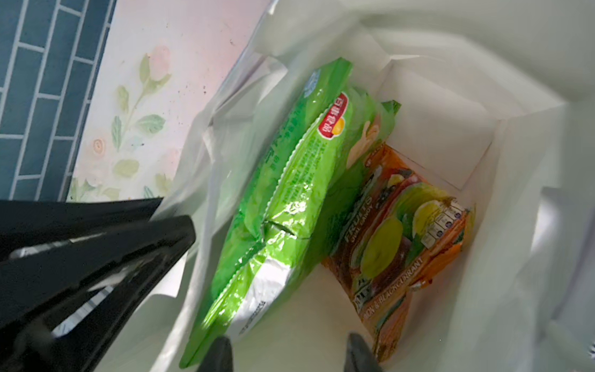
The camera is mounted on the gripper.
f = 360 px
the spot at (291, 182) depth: 20.5 cm
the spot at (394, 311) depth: 27.3 cm
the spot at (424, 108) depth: 35.1 cm
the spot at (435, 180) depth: 35.1 cm
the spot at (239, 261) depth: 19.8 cm
